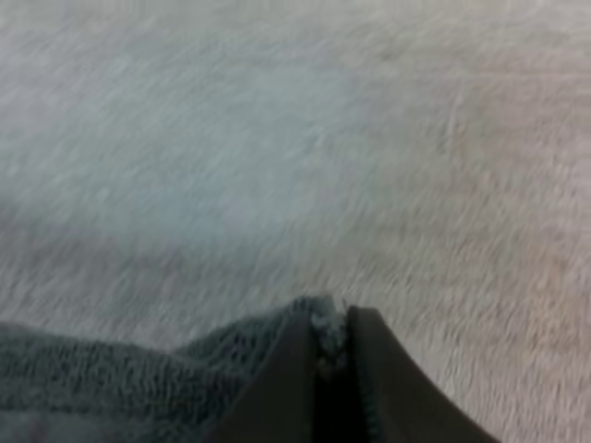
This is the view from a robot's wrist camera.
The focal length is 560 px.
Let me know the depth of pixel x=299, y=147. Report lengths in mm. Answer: 266 millimeters
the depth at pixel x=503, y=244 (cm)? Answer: 25.2 centimeters
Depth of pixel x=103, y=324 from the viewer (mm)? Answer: 258 millimeters
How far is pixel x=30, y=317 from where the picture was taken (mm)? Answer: 261 millimeters
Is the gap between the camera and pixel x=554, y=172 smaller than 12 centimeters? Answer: No
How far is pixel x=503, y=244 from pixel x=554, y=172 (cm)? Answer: 4.1 centimeters
